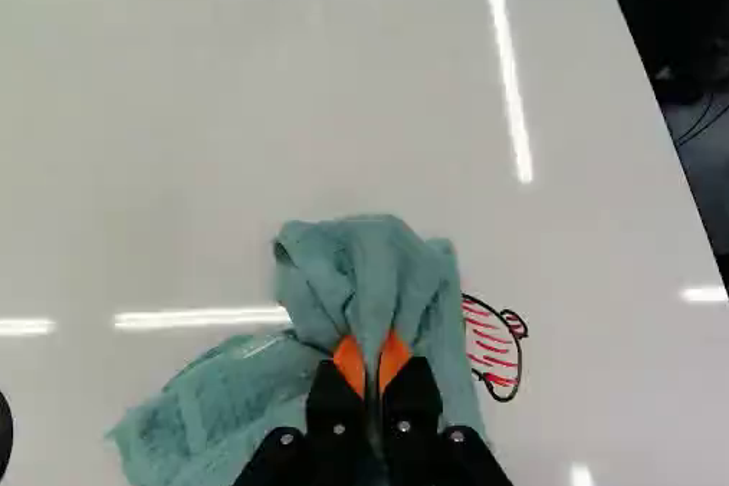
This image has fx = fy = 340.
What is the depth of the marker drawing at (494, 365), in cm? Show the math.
Physical size ~ 5.4 cm
Edges: (494, 311), (494, 400)
Apparent size = 400 - 311 = 89 px
Distance from the camera = focal length * physical size / apparent size = 340 * 5.4 / 89 = 20.6 cm
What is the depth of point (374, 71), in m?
0.27
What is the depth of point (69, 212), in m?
0.24
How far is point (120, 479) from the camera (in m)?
0.19
